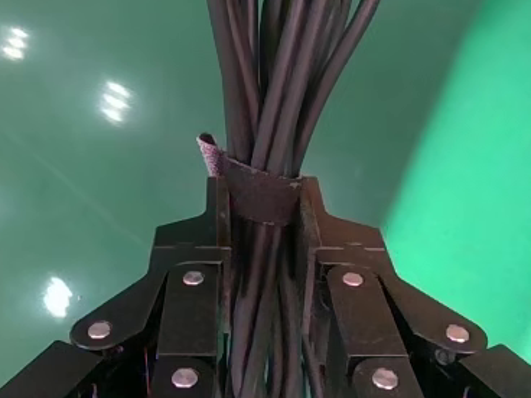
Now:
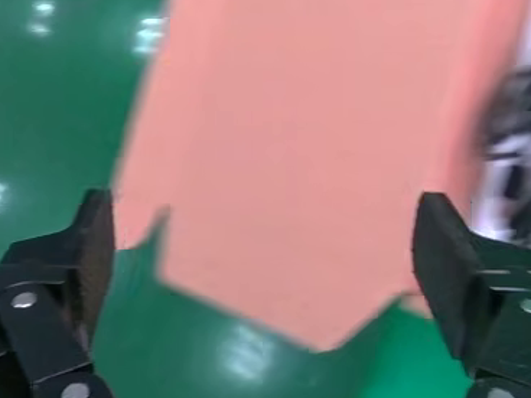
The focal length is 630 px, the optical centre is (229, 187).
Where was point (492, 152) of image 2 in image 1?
out of view
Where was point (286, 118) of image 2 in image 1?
out of view
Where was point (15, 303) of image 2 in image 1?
on the gripper
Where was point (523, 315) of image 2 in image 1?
on the gripper
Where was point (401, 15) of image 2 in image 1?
out of view
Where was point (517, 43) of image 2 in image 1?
out of view
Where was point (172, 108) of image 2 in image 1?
out of view
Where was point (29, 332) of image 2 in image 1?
on the gripper
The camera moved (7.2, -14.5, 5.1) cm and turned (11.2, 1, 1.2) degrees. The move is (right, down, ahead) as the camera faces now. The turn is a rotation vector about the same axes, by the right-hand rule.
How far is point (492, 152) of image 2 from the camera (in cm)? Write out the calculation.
In image 1: out of view, so can't triangulate
Depth ≈ 30.2 cm
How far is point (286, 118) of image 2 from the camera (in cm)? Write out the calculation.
In image 1: out of view, so can't triangulate
Depth ≈ 33.7 cm
